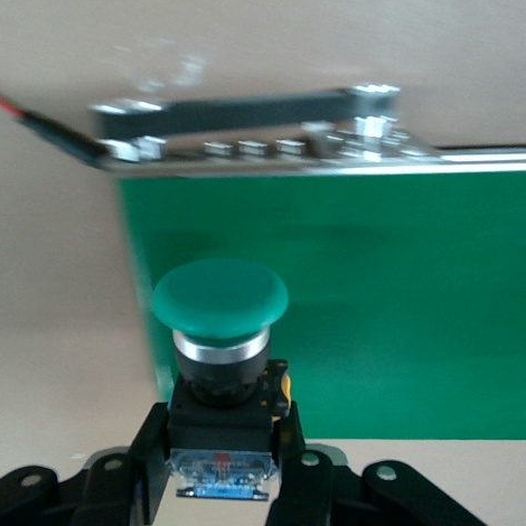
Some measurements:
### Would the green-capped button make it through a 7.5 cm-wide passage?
yes

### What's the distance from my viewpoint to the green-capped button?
About 13.0 cm from the camera.

